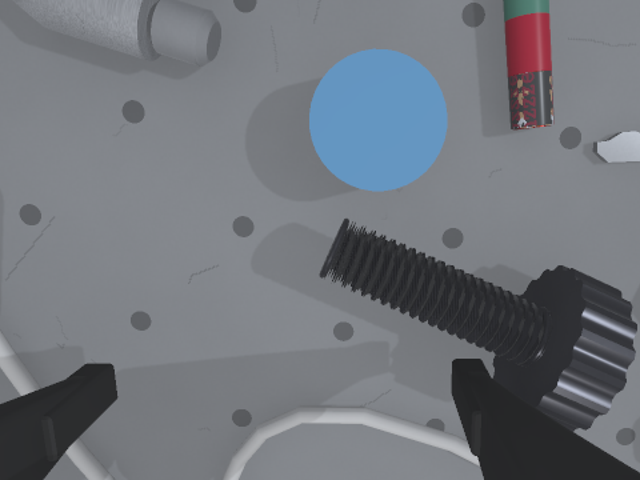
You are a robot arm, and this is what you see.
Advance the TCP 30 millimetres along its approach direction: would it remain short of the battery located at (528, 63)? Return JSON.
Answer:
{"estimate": false}
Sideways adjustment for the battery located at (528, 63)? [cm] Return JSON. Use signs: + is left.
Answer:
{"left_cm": -5.8}
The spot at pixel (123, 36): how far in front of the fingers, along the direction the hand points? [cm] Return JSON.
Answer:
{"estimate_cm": 0.8}
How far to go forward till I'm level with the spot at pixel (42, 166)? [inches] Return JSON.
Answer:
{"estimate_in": 0.9}
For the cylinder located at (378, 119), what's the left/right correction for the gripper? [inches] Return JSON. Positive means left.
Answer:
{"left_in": -0.9}
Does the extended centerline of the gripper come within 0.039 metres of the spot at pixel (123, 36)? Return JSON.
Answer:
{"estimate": false}
